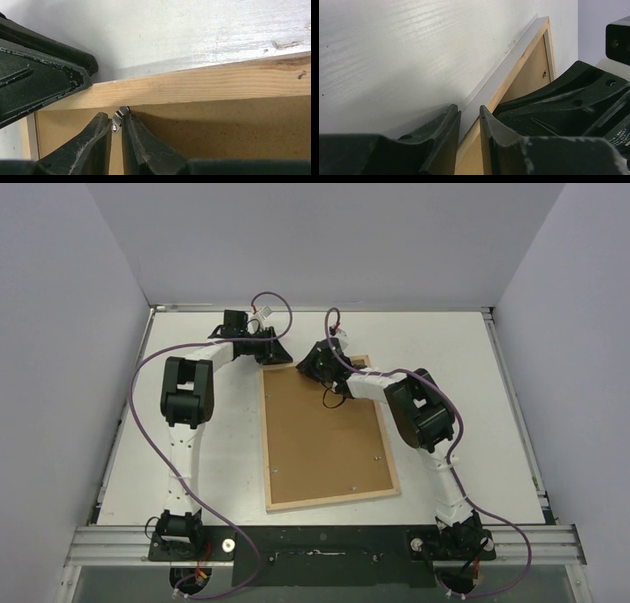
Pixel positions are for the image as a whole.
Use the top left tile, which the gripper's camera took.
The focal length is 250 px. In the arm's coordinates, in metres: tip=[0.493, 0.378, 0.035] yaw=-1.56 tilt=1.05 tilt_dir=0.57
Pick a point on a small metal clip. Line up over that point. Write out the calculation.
Small metal clip: at (120, 114)
Going straight down, the gripper lands at: (119, 117)
Offset right in the image ≈ 0.001 m
Offset up in the image ≈ 0.002 m
Image right, in the arm's axes = (cos(yaw), sin(yaw)) = (cos(-1.56), sin(-1.56)) = (0.011, -1.000)
Image up, in the arm's axes = (-sin(yaw), cos(yaw)) = (1.000, 0.011)
Move = offset right * image right + offset up * image up = 0.001 * (0.011, -1.000) + 0.002 * (1.000, 0.011) = (0.002, -0.001) m
Target = tip + move = (0.493, 0.378) + (0.002, -0.001) = (0.495, 0.377) m
Distance to move = sqrt(0.002^2 + (-0.001)^2) = 0.002 m
Lined up before the move (within 0.02 m)? 0.002 < 0.02, so yes
